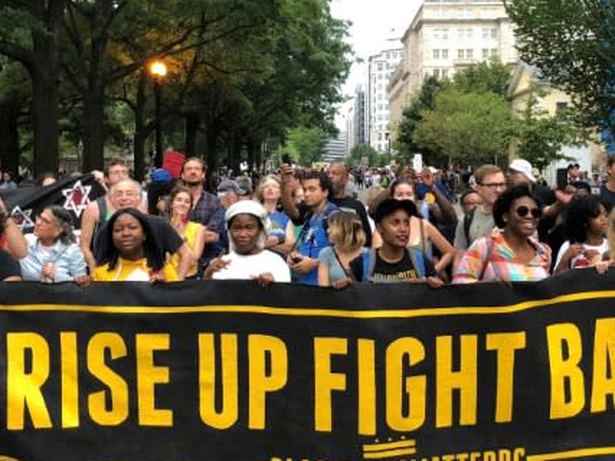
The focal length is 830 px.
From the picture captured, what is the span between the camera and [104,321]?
15.1ft

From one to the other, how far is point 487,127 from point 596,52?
34284 millimetres

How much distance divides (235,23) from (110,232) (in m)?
21.8

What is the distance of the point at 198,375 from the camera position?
457 centimetres

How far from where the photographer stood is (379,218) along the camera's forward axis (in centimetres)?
497

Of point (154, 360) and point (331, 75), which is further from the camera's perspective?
point (331, 75)

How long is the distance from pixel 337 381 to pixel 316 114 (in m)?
41.6

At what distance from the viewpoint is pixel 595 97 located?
26.2m

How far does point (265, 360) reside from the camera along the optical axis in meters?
4.54

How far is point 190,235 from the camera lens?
5.96 m

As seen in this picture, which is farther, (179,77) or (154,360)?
(179,77)

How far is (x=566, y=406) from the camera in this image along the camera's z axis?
14.8 feet

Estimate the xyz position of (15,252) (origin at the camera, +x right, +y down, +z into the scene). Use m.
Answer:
(-1.93, 0.14, 5.55)

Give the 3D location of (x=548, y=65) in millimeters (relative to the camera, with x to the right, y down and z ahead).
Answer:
(7685, -5263, 26103)

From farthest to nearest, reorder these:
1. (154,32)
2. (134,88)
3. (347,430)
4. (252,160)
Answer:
(252,160), (134,88), (154,32), (347,430)

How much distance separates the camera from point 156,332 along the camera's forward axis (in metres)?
4.57

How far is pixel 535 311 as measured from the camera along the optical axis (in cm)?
449

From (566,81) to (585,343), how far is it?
77.3 feet

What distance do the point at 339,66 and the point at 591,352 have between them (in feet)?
124

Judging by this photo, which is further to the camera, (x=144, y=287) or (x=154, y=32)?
(x=154, y=32)

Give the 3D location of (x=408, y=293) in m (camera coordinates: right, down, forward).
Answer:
(0.54, 0.33, 4.46)

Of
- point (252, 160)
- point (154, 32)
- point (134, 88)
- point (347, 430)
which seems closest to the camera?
point (347, 430)

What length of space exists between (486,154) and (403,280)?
2267 inches
